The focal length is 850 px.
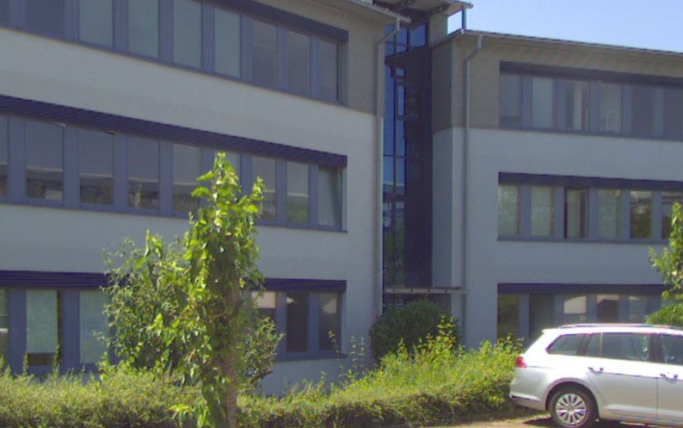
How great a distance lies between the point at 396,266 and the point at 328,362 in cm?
463

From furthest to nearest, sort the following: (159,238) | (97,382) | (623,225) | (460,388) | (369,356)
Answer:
(623,225), (369,356), (460,388), (97,382), (159,238)

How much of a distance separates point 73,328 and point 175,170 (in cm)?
662

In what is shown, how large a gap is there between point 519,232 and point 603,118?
4.53 m

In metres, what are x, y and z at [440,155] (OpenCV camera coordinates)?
(2.83, -1.63, 27.09)

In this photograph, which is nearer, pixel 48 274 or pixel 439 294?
pixel 48 274

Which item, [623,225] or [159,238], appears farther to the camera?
[623,225]

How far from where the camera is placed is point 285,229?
70.1 feet

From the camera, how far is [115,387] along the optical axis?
8028mm

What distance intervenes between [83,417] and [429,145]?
809 inches

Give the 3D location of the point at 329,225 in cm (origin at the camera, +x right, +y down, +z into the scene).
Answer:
(-36, 28, 2303)

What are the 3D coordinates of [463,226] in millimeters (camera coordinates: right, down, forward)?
(3440, 422, 26319)

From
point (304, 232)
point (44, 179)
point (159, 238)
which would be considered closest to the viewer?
point (159, 238)

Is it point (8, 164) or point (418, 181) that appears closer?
point (8, 164)

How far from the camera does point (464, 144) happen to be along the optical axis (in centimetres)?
2656

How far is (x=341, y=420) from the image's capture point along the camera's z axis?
427 inches

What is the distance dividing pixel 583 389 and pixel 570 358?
0.45 meters

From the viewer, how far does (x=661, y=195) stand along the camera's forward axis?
2994 centimetres

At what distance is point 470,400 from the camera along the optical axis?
520 inches

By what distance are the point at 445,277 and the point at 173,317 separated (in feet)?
70.7

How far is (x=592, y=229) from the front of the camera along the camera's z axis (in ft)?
94.2

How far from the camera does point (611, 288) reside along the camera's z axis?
28.7 metres

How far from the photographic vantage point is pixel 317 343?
22350 millimetres
